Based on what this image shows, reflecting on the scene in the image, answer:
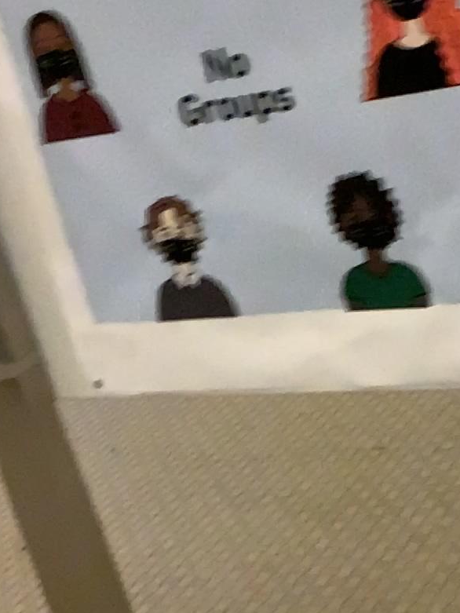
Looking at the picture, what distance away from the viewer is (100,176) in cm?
184

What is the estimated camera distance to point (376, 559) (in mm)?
2819

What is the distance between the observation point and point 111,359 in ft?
6.43

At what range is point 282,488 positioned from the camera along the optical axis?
131 inches

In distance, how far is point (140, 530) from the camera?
3292 millimetres

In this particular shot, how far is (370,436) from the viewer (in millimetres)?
3492

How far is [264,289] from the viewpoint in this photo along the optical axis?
5.80 feet

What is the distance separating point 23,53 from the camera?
1.83 metres

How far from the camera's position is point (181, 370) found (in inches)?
74.8
